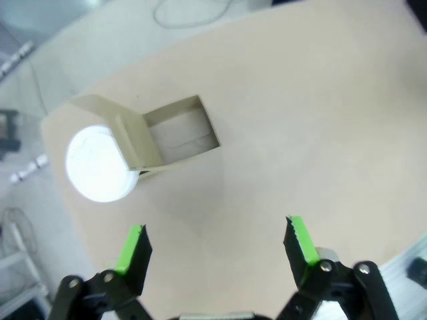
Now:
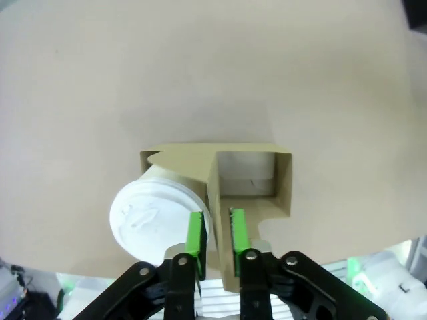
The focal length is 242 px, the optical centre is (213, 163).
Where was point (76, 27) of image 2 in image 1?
[208, 97]
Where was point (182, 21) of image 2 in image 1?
[308, 76]
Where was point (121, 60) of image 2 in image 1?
[273, 120]
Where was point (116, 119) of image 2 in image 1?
[286, 171]
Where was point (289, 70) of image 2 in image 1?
[384, 94]
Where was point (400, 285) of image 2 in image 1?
out of view
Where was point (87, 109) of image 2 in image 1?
[255, 172]
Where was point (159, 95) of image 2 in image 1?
[315, 140]
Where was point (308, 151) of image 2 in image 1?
[410, 146]
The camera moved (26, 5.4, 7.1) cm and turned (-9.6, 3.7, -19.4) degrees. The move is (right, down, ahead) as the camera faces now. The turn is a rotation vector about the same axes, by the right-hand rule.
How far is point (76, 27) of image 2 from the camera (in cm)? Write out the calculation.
Same point in image 1: (208, 97)
Lens distortion: too large to triangulate
Depth by eye: about 33.2 cm
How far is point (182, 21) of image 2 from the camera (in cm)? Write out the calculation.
Same point in image 1: (308, 76)
Lens distortion: too large to triangulate
Depth by eye: about 33.2 cm
